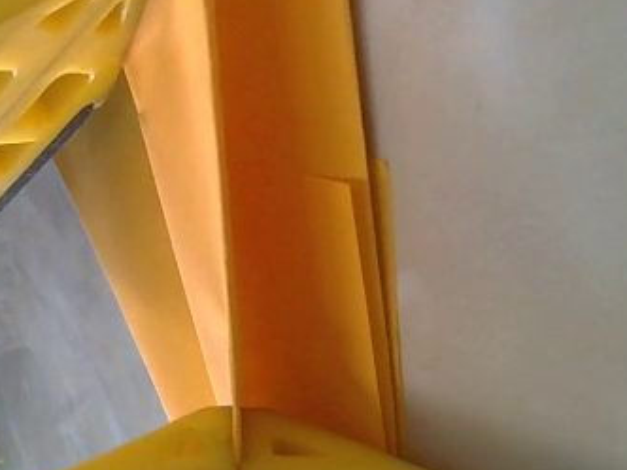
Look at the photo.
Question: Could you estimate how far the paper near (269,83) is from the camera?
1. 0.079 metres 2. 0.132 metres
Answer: 1. 0.079 metres

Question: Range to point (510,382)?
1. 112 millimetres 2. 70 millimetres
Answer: 2. 70 millimetres

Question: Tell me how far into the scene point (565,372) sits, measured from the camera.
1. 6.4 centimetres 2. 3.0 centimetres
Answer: 1. 6.4 centimetres

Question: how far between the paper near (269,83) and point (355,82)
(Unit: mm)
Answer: 10 millimetres

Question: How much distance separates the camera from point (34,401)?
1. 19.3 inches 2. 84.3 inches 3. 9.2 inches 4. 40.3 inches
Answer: 3. 9.2 inches

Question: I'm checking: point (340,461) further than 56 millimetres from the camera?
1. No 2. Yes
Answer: 2. Yes

